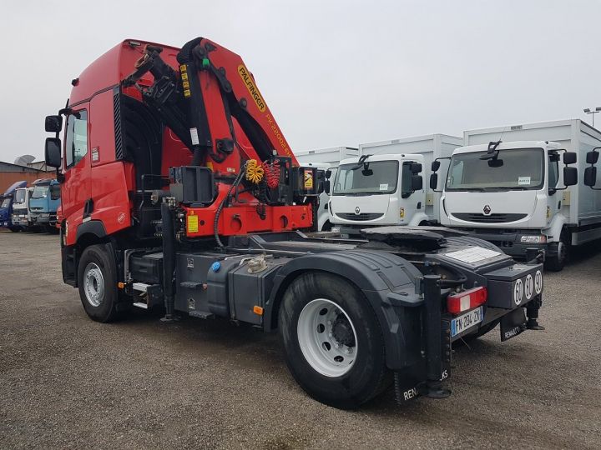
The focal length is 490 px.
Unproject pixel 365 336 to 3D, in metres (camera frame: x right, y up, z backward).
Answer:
(0.43, -0.75, -3.25)

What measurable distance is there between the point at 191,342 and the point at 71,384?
1.40 m

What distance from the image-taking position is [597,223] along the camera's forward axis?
38.5ft

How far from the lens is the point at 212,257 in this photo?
4.83 metres

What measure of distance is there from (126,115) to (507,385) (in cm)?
500

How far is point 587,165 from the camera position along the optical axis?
10625 mm

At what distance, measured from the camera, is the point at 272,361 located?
457 cm

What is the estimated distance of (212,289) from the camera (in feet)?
15.1

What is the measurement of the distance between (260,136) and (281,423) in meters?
3.92

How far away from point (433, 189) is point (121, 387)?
8.20 metres

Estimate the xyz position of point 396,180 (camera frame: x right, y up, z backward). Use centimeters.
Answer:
(218, 101, -1098)

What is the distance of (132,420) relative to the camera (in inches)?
134

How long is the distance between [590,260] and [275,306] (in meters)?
10.4

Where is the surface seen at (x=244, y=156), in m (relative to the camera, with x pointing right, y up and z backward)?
(-0.69, 0.86, -6.09)

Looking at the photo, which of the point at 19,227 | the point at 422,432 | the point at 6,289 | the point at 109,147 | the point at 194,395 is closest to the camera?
the point at 422,432

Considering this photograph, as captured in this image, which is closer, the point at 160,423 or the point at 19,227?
the point at 160,423

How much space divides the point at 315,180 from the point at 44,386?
3.90 metres

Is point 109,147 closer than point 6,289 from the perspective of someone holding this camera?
Yes

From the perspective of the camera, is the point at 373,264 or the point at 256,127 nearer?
the point at 373,264

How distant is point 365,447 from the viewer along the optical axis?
2.96 metres

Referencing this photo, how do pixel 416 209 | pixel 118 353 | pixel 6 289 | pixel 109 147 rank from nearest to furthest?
pixel 118 353 → pixel 109 147 → pixel 6 289 → pixel 416 209

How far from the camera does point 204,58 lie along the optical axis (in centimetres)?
546

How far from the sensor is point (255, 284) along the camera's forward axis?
4145 mm
